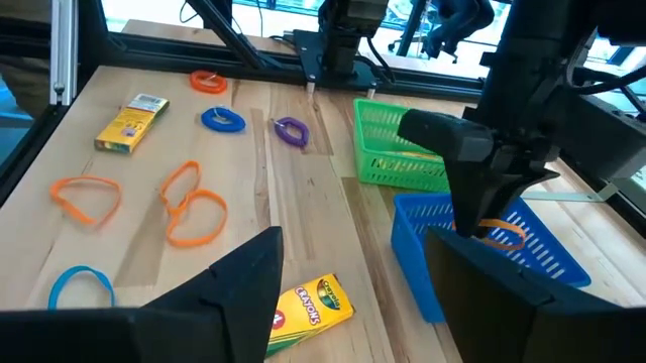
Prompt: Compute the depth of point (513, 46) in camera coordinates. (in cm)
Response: approximately 21.8 cm

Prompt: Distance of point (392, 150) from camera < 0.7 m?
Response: yep

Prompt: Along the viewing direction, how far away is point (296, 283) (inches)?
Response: approximately 11.2 in

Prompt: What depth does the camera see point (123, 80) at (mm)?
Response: approximately 452 mm

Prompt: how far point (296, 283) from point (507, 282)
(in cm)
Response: approximately 23.8 cm

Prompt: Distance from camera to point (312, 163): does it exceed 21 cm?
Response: yep

